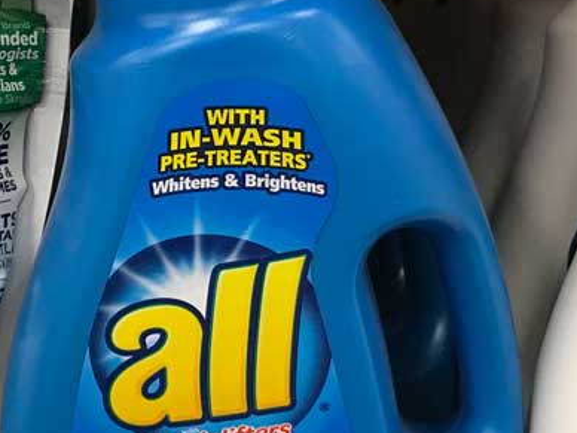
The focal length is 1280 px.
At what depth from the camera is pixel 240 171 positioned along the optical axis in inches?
19.3

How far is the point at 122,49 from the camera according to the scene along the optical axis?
49 cm

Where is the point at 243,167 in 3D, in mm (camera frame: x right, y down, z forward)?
(-17, -19, 489)

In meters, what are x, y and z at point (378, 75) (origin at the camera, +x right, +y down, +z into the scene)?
(0.03, -0.05, 0.49)

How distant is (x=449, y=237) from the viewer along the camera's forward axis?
521 mm

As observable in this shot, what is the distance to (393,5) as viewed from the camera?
3.03ft

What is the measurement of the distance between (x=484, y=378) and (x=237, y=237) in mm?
125

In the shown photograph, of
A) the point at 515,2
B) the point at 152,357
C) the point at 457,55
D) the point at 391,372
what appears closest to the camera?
the point at 152,357

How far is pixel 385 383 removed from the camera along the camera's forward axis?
0.53 meters

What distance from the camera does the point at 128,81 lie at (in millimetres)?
483

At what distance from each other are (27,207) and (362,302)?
153 millimetres

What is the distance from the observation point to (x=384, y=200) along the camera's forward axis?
50 centimetres

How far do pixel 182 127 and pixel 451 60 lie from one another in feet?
1.55

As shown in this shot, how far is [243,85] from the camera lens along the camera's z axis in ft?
1.59

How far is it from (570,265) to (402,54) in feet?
0.42

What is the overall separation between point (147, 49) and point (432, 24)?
0.48 metres

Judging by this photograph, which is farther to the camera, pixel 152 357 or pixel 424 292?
pixel 424 292

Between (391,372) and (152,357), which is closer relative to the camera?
(152,357)

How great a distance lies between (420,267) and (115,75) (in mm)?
184

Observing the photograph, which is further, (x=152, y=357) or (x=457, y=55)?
(x=457, y=55)

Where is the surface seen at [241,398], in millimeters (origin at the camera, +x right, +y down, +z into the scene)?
(-19, 71, 503)

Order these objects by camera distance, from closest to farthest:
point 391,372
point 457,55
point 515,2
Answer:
1. point 391,372
2. point 515,2
3. point 457,55

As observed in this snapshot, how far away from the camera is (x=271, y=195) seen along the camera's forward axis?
49 centimetres
